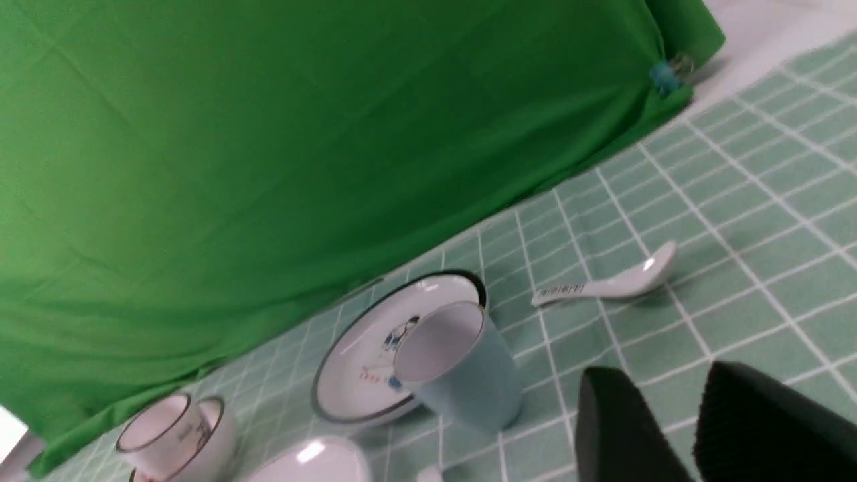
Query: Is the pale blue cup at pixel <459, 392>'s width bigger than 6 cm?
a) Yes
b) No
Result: a
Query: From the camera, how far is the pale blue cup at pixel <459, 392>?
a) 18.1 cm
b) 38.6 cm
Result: b
